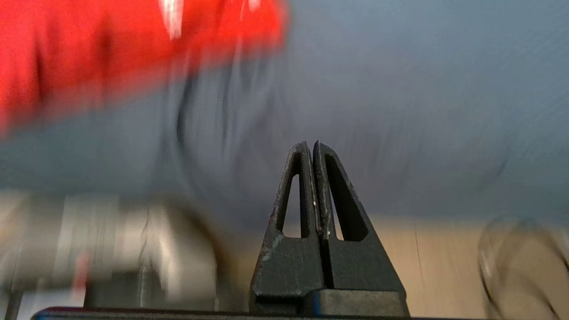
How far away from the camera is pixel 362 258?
0.08 meters

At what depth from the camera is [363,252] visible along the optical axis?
0.253 ft

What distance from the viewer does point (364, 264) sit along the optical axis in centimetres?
7.4

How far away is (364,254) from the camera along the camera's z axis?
0.251 feet
